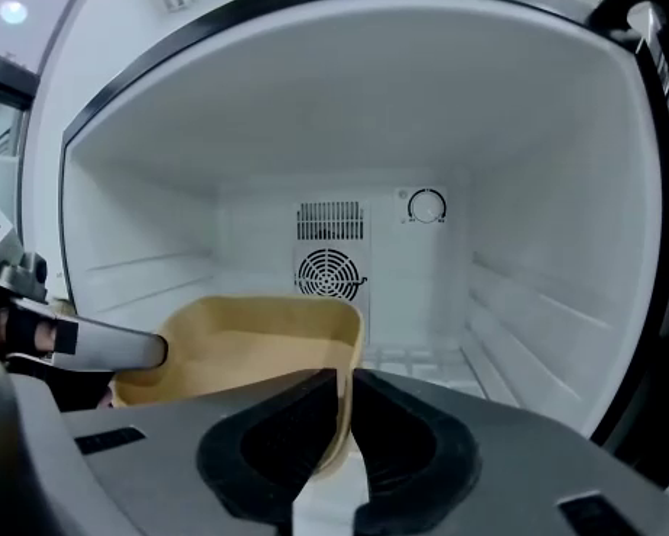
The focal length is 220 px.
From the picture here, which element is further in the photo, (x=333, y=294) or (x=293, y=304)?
(x=333, y=294)

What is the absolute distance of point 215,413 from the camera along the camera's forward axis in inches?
2.30

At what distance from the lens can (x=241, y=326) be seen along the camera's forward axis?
18.7 cm

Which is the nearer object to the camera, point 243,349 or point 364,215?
point 243,349

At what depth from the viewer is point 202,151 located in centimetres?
16.8

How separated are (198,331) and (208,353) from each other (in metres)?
0.02

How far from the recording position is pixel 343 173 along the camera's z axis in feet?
0.82

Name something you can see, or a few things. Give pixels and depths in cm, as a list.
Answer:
- beige open container (259, 336): 18.3 cm
- round fan vent (331, 275): 27.2 cm

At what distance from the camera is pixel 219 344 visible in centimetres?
17.9

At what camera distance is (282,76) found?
8.6 centimetres

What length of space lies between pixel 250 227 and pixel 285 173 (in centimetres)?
9.2

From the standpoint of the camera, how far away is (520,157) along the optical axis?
4.75 inches

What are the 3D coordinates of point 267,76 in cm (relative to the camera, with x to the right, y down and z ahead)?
(-3.4, -9.3, 8.5)

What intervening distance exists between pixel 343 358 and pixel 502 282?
14.4 cm

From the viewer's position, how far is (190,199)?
0.26 metres

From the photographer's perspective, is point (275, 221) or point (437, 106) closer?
point (437, 106)

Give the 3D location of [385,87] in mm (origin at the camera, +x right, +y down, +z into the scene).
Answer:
(25, -94, 93)

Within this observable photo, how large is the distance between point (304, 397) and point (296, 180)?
9.99 inches
